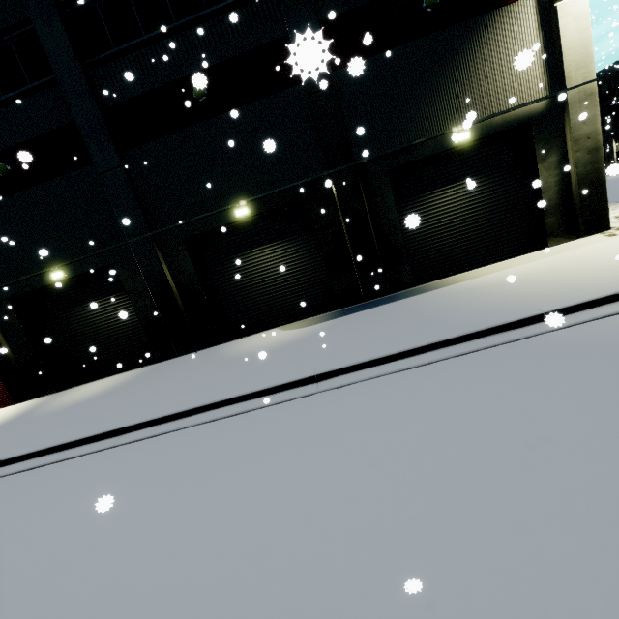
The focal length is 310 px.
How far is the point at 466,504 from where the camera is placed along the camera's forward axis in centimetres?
332

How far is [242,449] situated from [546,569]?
173 inches

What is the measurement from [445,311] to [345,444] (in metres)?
5.04

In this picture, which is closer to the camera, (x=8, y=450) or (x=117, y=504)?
(x=117, y=504)

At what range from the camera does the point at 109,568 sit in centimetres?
397

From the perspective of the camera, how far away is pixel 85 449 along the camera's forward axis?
24.5 ft

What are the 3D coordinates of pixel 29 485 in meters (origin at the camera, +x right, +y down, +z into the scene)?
(-6.14, 3.85, 6.79)

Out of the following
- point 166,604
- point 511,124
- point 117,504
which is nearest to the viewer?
point 166,604

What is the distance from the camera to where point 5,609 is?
3875mm

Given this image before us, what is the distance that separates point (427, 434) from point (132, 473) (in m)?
5.46

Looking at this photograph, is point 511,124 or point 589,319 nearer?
point 589,319

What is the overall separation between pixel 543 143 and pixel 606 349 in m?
8.97

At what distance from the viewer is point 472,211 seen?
37.9 ft

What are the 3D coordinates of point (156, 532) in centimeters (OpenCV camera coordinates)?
(-213, 310, 431)

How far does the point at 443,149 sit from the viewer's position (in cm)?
1079

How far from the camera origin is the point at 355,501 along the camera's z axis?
149 inches

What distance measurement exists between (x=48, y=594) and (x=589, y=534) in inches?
238

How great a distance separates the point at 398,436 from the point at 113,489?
5.18 metres

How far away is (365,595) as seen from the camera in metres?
2.80

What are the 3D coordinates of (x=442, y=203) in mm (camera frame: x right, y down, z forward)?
(4951, -3943, 11523)

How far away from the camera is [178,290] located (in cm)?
1240

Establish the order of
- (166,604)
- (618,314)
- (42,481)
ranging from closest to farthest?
(166,604)
(618,314)
(42,481)

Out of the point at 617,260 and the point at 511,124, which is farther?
the point at 511,124
